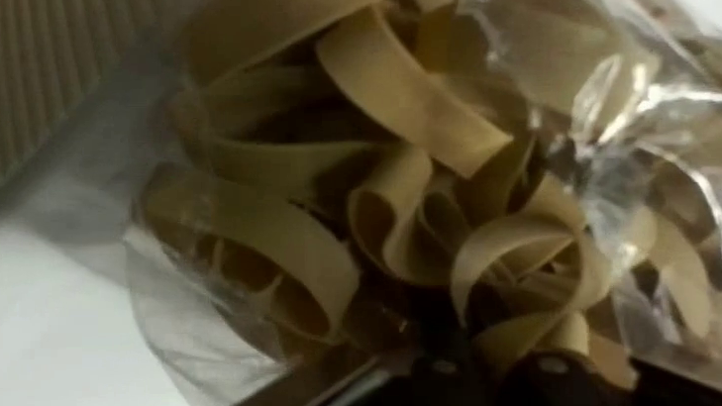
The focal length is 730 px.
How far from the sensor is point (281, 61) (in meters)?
0.135

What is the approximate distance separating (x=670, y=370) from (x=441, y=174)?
0.051m

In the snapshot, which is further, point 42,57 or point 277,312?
point 42,57

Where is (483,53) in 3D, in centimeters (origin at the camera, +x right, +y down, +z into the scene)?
(2.2, -2.7, 13.5)

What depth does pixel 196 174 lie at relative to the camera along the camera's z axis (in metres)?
0.149

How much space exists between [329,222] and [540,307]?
0.043 metres

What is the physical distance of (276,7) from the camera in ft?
0.423

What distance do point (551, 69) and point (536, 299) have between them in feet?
0.138

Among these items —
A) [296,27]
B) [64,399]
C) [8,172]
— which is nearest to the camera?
[296,27]

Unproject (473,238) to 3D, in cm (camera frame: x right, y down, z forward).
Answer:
(2.0, 0.6, 13.2)

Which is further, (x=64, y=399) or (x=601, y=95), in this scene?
(x=64, y=399)

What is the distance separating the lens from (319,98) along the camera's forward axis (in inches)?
5.42

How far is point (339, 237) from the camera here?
13.7 centimetres

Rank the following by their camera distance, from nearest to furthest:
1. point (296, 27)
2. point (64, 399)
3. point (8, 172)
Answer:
point (296, 27)
point (8, 172)
point (64, 399)

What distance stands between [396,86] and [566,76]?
0.032 metres

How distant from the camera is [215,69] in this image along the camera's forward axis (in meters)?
0.135

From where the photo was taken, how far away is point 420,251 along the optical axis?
5.37 inches

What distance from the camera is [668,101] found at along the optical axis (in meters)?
0.148

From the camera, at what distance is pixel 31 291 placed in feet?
0.630

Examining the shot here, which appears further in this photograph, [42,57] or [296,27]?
[42,57]

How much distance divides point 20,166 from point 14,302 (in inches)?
1.87

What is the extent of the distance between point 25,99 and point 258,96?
7.2 cm

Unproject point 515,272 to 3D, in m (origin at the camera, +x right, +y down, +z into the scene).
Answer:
(0.029, 0.013, 0.136)
